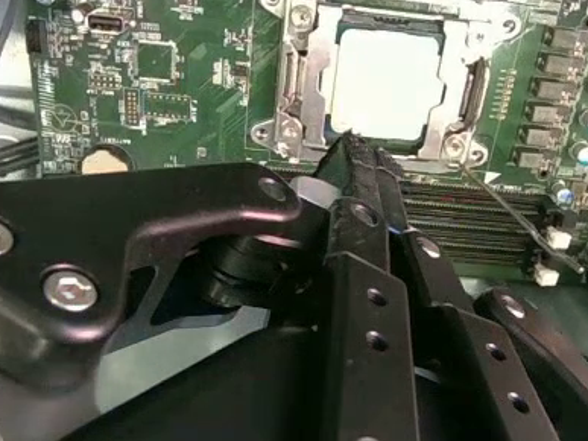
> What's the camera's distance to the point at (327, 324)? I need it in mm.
around 85 mm
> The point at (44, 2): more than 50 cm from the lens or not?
no
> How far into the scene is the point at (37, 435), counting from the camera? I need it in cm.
around 6.5 cm
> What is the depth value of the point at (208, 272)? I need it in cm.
around 10.7 cm
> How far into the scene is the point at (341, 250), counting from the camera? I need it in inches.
around 4.1 in
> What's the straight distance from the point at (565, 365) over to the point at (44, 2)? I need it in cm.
around 22.3 cm
